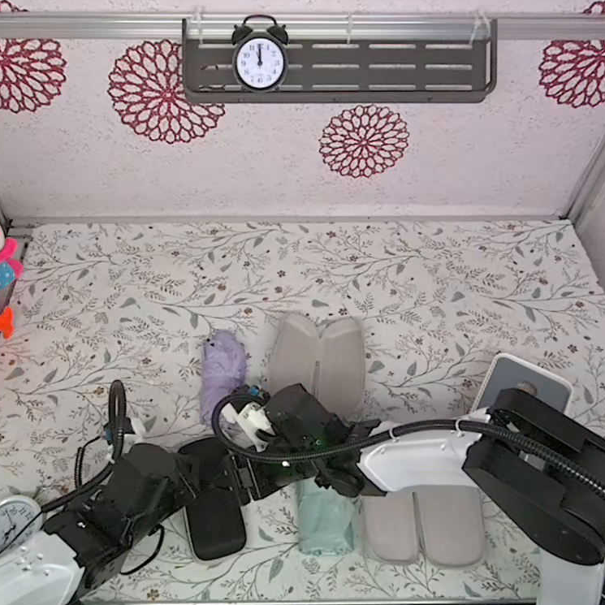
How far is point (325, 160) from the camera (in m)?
1.183
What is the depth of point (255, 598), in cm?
79.7
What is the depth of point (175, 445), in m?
0.930
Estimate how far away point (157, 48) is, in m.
0.996
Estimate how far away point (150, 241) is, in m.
1.208
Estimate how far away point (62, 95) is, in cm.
105.8
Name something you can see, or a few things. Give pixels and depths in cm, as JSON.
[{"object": "black alarm clock", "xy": [260, 43], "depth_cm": 90.9}]
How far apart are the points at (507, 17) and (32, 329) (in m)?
0.945
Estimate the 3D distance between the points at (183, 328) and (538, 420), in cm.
66.9
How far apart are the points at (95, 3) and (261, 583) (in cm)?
88.0
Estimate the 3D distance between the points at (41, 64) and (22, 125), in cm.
13.7
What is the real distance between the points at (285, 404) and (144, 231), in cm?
61.6
